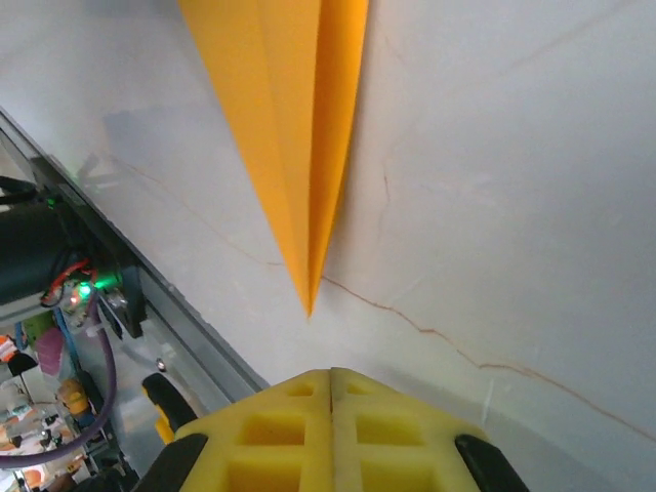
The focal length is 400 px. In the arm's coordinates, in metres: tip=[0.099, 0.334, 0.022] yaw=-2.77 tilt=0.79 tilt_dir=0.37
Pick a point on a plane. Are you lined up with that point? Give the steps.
Plane: at (298, 123)
Where the gripper would land if lowered vertically: (373, 358)
Error right in the image ≈ -0.015 m
Error up in the image ≈ 0.057 m
Image right, in the arm's axes = (cos(yaw), sin(yaw)) = (cos(-2.77), sin(-2.77)) = (-0.932, -0.363)
Image up, in the arm's axes = (-sin(yaw), cos(yaw)) = (0.363, -0.932)
Move = error right × image right + error up × image up = -0.015 × (-0.932, -0.363) + 0.057 × (0.363, -0.932) = (0.035, -0.048) m
Target = tip + move = (0.099, 0.334) + (0.035, -0.048) = (0.134, 0.286) m
Length of the move = √(0.035² + (-0.048)²) = 0.059 m
Lined up (within 0.02 m)? 0.059 ≥ 0.02, so no
